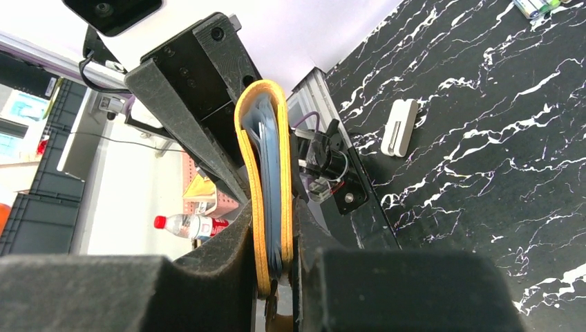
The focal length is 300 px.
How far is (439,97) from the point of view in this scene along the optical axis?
0.516 metres

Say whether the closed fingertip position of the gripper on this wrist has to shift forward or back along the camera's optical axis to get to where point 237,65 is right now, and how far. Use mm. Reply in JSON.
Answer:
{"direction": "forward", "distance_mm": 31}

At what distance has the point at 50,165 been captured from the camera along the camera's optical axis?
210.0cm

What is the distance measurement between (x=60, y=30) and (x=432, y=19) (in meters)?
0.730

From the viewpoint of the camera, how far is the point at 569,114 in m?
0.380

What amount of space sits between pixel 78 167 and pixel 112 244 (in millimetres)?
1520

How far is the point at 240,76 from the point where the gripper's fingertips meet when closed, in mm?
84

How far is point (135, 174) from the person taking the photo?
2.484 metres

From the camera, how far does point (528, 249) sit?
37.2 centimetres

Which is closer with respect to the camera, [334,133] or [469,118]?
[469,118]

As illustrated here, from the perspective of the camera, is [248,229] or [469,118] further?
[469,118]

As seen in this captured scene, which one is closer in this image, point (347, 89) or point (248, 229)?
point (248, 229)

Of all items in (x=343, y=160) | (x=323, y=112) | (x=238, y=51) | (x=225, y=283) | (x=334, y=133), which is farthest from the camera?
(x=323, y=112)

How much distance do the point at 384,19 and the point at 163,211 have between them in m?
2.295

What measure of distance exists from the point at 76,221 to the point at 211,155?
2.351 m

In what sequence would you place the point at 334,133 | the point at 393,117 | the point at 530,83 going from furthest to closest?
the point at 334,133, the point at 393,117, the point at 530,83

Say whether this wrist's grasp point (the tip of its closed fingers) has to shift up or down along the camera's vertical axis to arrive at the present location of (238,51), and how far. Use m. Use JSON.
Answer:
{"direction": "up", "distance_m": 0.088}

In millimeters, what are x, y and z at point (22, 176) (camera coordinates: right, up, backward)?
(-1785, -50, -1951)

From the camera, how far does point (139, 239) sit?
2203 millimetres

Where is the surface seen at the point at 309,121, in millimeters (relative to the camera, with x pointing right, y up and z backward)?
(42, 121, -761)

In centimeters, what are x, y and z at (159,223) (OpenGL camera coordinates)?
(-32.9, -13.3, -73.5)

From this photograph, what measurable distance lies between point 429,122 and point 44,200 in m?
2.390

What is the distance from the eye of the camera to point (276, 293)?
10.5 centimetres

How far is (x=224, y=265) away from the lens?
7.0cm

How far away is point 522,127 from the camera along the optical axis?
1.357 ft

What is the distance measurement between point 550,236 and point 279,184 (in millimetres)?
412

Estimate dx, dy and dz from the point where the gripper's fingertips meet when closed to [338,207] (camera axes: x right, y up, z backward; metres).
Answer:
(0.101, -0.060, -0.464)
